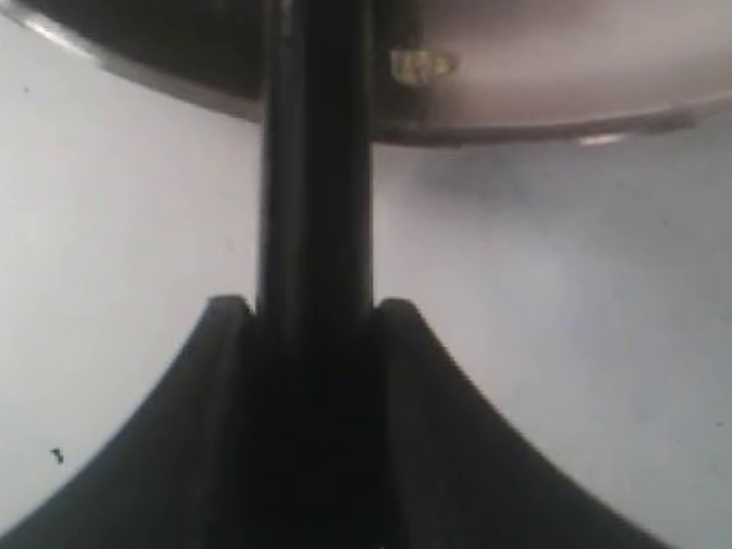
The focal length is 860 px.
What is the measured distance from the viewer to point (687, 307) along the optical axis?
0.144 metres

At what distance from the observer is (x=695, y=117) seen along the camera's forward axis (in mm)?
131

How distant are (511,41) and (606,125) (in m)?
0.019

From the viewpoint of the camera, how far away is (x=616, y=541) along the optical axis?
0.069 metres

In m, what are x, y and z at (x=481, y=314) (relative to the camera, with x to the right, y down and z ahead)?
(0.019, 0.006, 0.150)

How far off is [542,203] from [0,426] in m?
0.114

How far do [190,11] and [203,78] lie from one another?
11 mm

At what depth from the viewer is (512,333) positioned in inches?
5.90

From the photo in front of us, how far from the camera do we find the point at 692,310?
5.67 inches

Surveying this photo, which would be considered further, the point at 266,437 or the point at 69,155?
the point at 69,155

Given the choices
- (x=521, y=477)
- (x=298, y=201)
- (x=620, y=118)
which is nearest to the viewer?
(x=521, y=477)

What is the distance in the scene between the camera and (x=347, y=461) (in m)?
0.085

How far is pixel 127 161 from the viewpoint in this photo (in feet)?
0.495

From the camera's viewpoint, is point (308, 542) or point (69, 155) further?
point (69, 155)

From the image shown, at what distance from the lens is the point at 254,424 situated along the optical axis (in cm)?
9.4

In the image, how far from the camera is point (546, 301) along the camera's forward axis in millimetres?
147

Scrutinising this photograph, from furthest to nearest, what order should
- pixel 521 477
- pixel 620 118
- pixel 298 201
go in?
pixel 620 118 → pixel 298 201 → pixel 521 477

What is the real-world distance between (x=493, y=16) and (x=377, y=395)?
65 mm

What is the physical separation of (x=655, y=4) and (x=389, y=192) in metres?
0.050

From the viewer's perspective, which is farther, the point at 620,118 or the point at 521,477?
the point at 620,118

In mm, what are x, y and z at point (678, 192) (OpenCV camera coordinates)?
(48, -13, 139)

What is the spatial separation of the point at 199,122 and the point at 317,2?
0.161 ft

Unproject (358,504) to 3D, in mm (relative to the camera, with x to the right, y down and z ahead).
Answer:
(-1, 20, 77)
